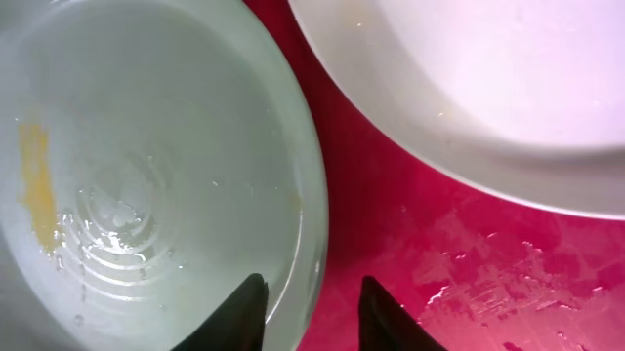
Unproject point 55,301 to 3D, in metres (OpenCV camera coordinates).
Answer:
(-0.116, 0.058, 0.143)

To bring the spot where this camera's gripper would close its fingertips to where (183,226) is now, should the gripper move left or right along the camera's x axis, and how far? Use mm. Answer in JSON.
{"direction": "left", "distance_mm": 50}

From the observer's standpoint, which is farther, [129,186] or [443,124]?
[129,186]

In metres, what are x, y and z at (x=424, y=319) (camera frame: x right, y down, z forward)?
(0.041, 0.052, 0.112)

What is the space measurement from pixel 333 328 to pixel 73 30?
0.513ft

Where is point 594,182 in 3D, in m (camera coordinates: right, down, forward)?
(0.082, 0.002, 0.090)

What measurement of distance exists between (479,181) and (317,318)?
0.08 meters

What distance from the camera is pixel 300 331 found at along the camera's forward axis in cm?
11.9

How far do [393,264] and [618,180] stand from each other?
6.9 centimetres

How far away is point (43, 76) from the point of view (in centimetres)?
13.1

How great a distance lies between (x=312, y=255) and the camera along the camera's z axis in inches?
4.56

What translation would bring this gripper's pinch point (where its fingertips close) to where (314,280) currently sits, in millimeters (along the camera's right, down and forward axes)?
(2, 4, 21)

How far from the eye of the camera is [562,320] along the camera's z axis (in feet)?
0.33

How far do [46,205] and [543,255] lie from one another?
0.645ft

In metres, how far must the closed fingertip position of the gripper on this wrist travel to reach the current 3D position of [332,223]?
0.03

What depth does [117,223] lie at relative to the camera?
0.13 m

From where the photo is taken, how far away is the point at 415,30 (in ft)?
0.34

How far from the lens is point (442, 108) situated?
0.338ft

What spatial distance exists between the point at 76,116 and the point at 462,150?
0.15 metres

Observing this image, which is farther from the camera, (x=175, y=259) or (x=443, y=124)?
(x=175, y=259)

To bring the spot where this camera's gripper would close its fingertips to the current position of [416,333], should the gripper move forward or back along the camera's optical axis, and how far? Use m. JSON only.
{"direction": "back", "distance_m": 0.034}

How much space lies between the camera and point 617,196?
0.09 meters

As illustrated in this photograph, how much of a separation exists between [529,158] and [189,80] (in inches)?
4.71

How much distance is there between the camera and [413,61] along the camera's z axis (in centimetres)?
10.4
